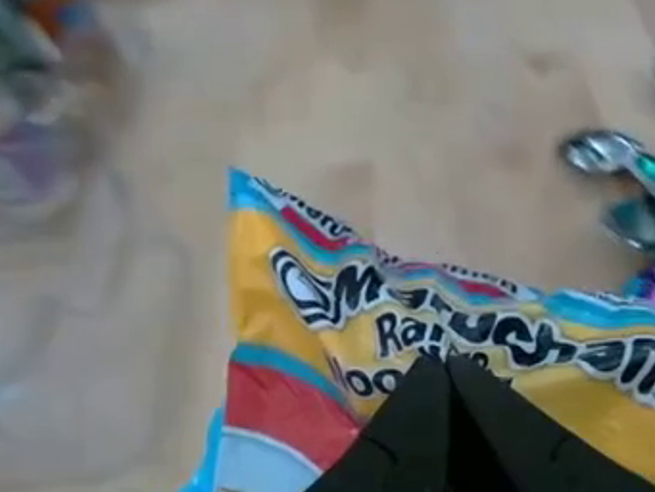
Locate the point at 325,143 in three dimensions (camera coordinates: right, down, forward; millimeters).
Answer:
(0, -68, 417)

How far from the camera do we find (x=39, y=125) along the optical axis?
0.41 metres

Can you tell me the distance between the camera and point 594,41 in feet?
1.34

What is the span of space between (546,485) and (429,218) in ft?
0.99

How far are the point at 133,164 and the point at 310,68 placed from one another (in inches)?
5.74

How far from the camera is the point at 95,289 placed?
1.286 feet

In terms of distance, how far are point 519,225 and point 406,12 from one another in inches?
8.96

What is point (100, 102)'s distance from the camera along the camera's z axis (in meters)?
0.49

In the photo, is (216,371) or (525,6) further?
(525,6)

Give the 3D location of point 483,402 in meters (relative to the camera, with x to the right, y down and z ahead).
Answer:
(0.021, 0.021, 0.082)

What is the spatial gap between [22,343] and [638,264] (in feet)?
1.15

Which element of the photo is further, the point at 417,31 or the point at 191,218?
the point at 417,31

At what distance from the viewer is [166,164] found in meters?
0.45

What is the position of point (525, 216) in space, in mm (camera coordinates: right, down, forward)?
(110, -17, 339)

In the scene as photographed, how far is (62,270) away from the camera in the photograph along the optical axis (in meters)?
0.41

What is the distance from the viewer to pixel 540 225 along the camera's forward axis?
33.2 cm

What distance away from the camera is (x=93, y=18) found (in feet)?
1.72

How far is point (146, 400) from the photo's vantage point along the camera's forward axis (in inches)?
13.12

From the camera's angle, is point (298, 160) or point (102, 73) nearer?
point (298, 160)

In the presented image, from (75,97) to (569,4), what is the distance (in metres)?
0.36

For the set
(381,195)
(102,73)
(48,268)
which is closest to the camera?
(381,195)

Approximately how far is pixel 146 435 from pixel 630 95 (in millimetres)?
340

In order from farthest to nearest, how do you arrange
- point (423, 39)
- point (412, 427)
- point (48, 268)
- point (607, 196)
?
point (423, 39) → point (48, 268) → point (607, 196) → point (412, 427)
